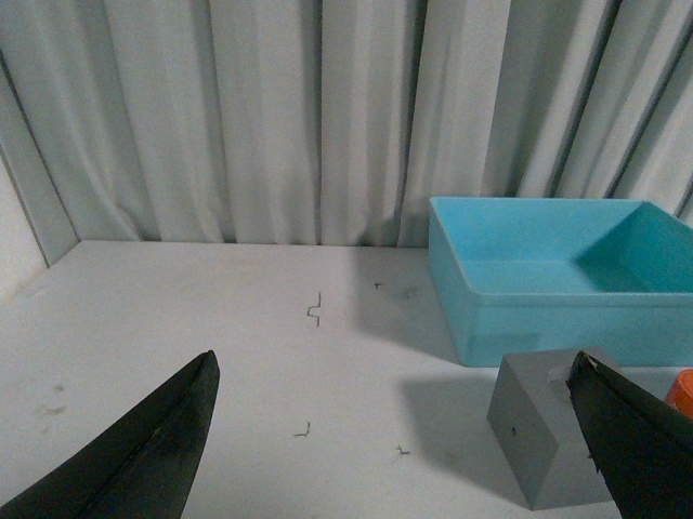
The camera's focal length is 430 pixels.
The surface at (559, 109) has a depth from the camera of 56 cm.
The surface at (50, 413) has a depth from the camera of 40 cm.
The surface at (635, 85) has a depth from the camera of 53 cm.
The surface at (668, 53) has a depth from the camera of 51 cm.
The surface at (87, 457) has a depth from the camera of 7 cm.
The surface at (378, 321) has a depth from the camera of 52 cm.
